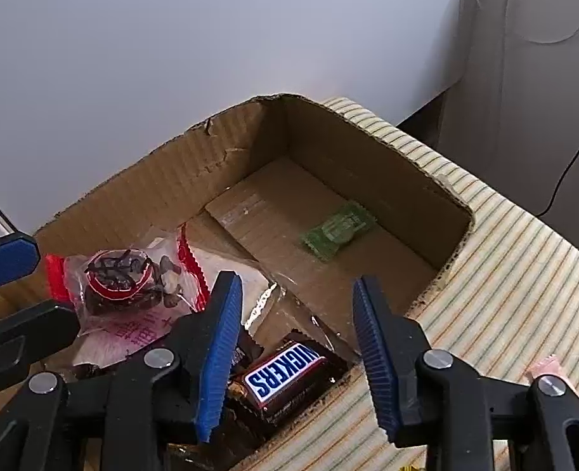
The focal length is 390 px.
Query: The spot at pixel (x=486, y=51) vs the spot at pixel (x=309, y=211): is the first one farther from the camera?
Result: Yes
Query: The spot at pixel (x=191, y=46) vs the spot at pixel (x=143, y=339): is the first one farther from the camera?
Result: Yes
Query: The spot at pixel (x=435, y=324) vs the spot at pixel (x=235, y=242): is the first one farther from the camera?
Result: No
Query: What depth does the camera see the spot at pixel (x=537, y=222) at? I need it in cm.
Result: 24.5 cm
